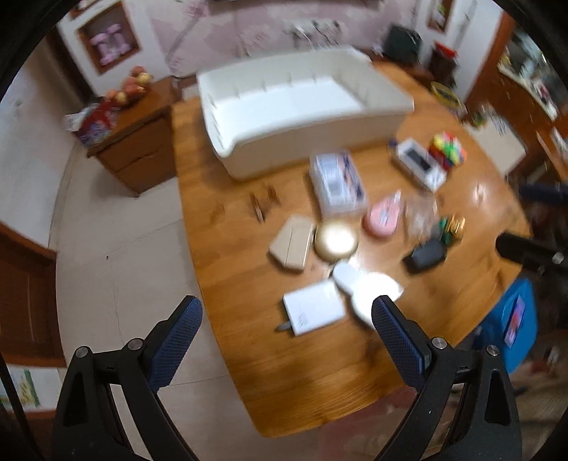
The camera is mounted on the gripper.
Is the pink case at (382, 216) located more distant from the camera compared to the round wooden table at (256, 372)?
yep
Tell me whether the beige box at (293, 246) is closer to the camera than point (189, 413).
yep
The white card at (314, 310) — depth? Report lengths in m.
0.237 meters
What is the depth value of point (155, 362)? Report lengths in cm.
6.2 centimeters
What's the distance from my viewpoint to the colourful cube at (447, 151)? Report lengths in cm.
28.3 centimeters
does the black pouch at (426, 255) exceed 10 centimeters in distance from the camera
yep
